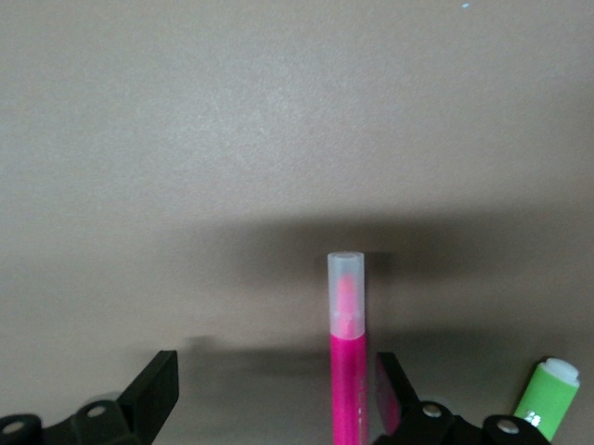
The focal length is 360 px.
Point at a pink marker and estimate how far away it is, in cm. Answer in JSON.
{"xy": [348, 356], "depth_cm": 15.2}
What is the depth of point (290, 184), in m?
0.154
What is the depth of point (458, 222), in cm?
15.2
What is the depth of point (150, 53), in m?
0.149
